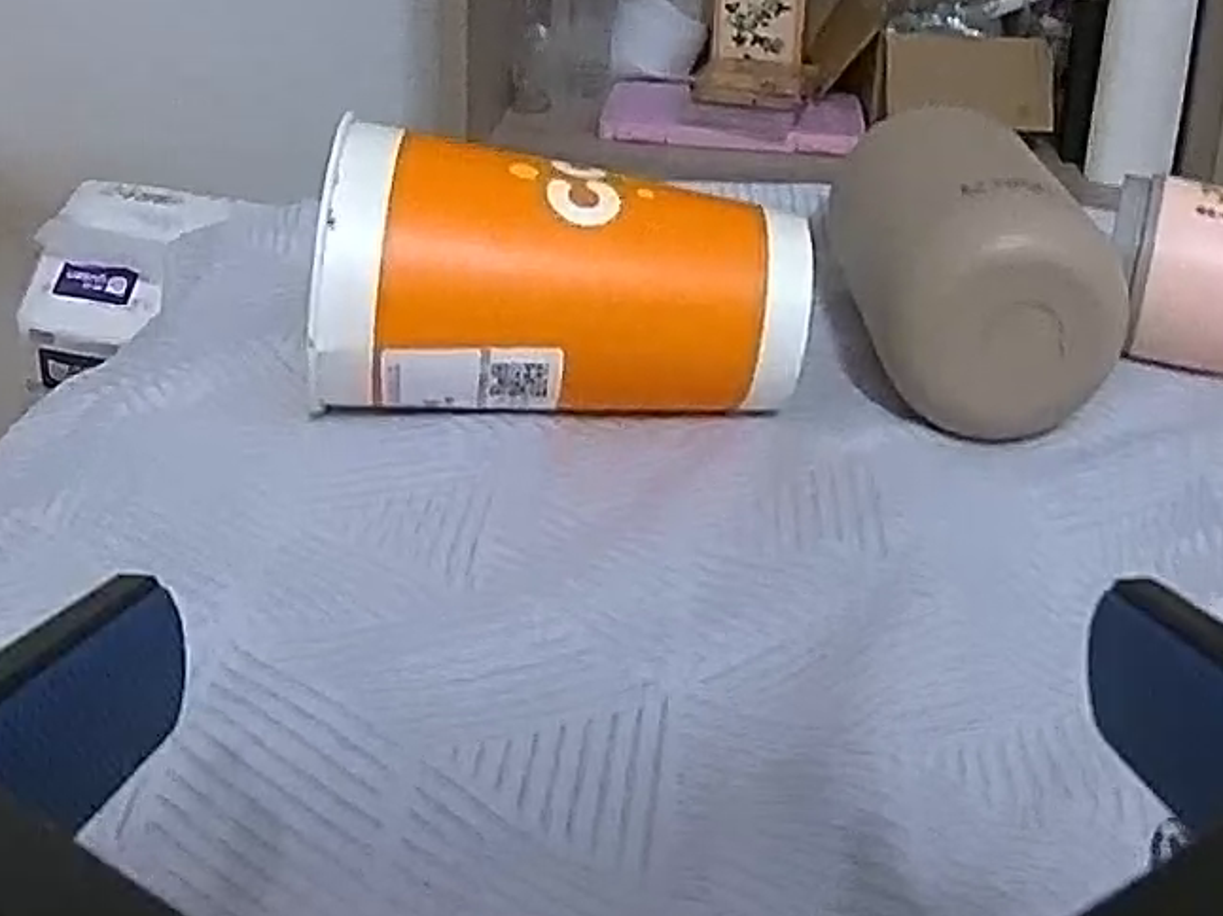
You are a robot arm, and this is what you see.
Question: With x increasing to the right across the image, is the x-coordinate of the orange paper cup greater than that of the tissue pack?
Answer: yes

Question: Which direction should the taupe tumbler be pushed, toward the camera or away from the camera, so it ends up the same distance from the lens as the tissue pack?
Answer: away from the camera

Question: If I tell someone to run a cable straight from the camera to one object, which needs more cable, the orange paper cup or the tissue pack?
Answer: the tissue pack

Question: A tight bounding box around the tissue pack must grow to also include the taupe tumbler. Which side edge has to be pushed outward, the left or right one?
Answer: right

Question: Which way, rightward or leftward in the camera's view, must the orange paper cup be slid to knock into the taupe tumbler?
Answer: rightward

